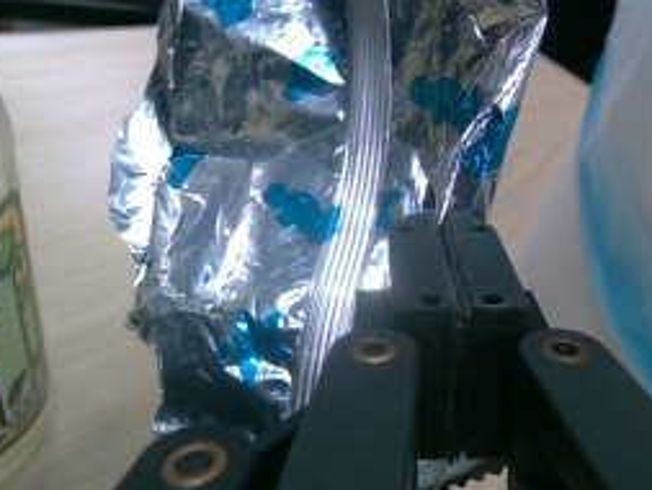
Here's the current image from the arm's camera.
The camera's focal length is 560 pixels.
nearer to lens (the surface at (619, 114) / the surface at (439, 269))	The surface at (439, 269).
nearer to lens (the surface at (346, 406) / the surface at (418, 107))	The surface at (346, 406).
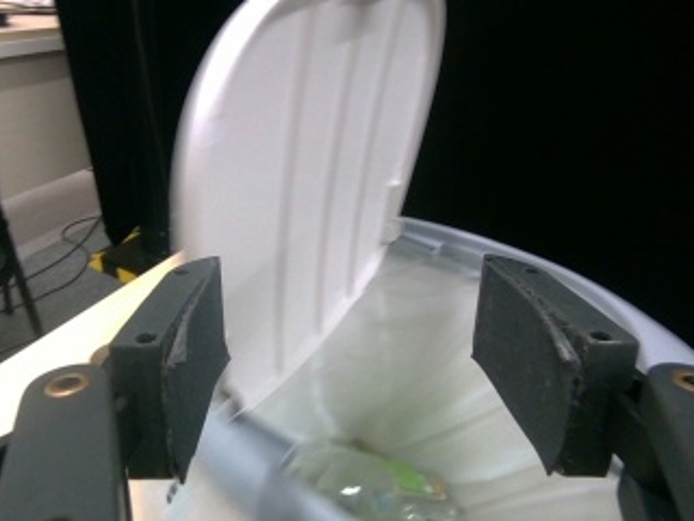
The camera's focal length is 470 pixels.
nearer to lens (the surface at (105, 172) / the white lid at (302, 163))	The white lid at (302, 163).
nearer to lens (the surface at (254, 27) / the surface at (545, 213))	The surface at (254, 27).
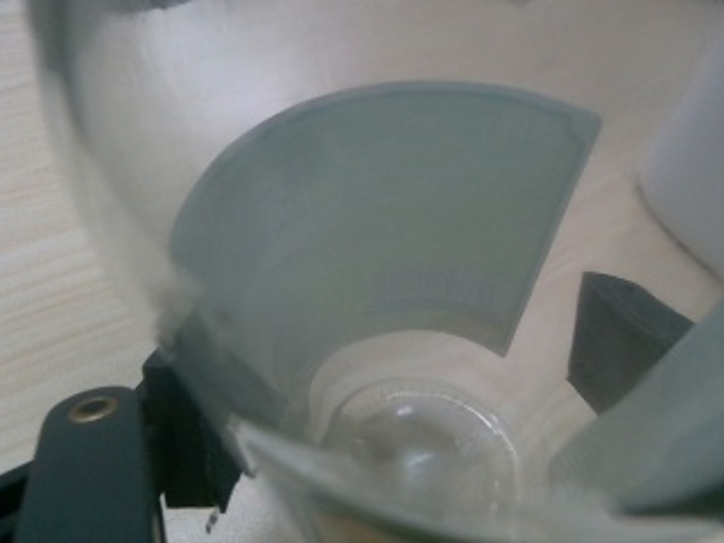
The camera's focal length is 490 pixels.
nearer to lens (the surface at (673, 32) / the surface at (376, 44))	The surface at (376, 44).
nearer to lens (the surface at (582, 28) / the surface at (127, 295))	The surface at (127, 295).
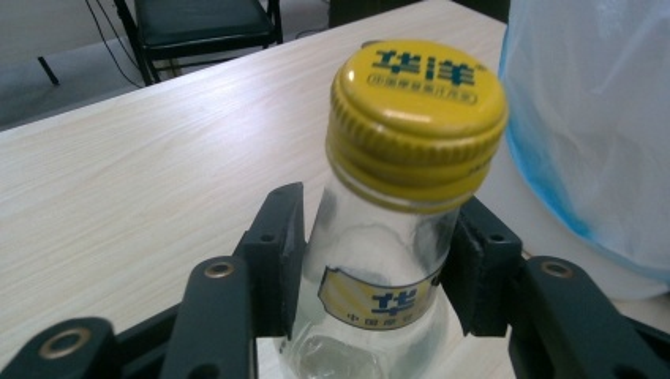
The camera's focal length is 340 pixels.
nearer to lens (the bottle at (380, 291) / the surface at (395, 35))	The bottle at (380, 291).
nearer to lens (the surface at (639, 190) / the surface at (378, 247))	The surface at (378, 247).
